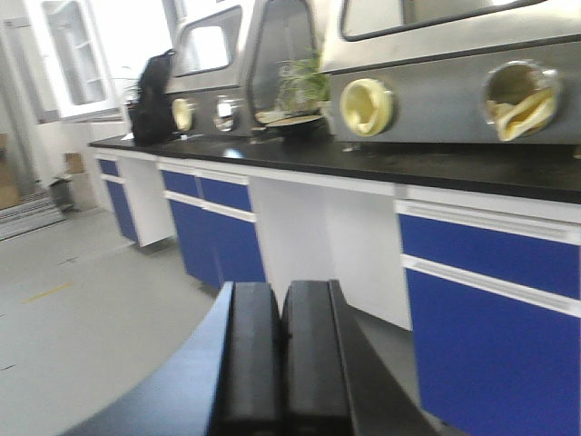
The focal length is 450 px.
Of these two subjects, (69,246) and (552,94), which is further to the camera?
(69,246)

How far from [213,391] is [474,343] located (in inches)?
42.20

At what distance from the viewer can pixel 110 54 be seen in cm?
302.5

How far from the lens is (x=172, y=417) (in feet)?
0.232

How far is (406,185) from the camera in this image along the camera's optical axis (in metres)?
1.006

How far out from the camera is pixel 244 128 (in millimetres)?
1836

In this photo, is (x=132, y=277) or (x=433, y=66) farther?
(x=132, y=277)

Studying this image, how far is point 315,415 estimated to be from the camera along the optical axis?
0.250ft

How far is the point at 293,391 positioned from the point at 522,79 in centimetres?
98.0

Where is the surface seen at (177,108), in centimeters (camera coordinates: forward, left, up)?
(219.8, 50.7, 43.6)

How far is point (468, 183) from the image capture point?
885 mm

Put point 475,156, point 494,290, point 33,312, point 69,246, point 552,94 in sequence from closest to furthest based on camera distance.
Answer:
1. point 552,94
2. point 494,290
3. point 475,156
4. point 33,312
5. point 69,246

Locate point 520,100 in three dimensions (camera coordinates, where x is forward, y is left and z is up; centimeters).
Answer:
(91.8, -48.3, 19.7)

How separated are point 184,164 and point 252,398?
1938 mm

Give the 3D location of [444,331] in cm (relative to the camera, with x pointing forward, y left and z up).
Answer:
(106.4, -38.2, -31.3)

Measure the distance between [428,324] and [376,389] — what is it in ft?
3.632

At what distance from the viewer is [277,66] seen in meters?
1.861

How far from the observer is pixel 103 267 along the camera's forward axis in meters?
2.912

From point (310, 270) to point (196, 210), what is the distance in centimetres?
58.8

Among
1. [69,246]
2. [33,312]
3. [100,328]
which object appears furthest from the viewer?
[69,246]

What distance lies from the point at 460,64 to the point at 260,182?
828 mm

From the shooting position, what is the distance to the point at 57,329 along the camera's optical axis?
2202 millimetres

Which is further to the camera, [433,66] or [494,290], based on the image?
[433,66]
